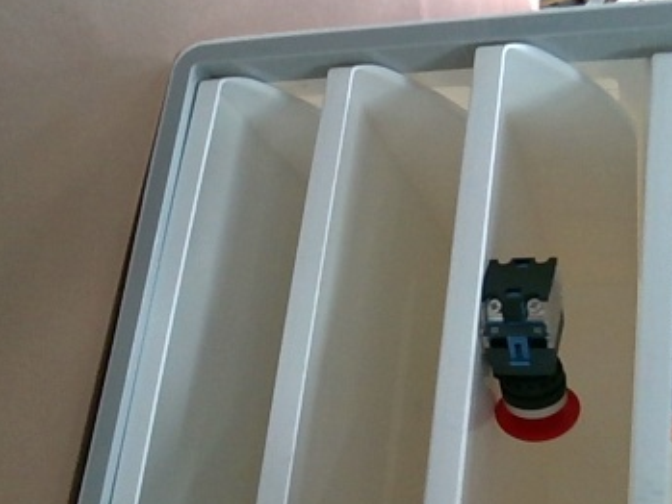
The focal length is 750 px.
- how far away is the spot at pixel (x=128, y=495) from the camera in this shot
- Roughly 0.298 meters.
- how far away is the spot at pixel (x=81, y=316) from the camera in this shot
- Roughly 0.303 meters.
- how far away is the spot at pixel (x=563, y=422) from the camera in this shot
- Roughly 0.317 meters.
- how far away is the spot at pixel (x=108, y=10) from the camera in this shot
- Roughly 0.312 meters.
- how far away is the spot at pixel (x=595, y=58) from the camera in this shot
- Roughly 0.295 meters.
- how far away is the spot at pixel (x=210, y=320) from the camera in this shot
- Roughly 0.342 meters.
